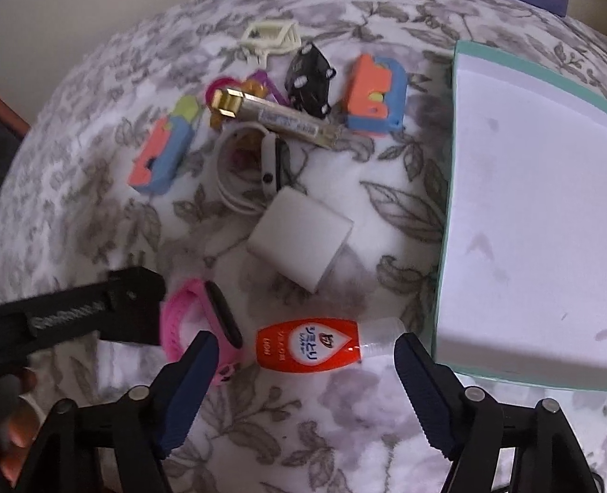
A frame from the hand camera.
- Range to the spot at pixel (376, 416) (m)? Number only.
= 0.131
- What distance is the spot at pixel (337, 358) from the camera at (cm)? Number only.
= 13.1
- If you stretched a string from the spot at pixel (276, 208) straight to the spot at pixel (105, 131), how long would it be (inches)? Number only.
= 11.3
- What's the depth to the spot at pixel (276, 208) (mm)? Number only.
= 146
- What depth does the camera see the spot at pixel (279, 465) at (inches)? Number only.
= 5.2
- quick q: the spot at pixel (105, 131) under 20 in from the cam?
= yes
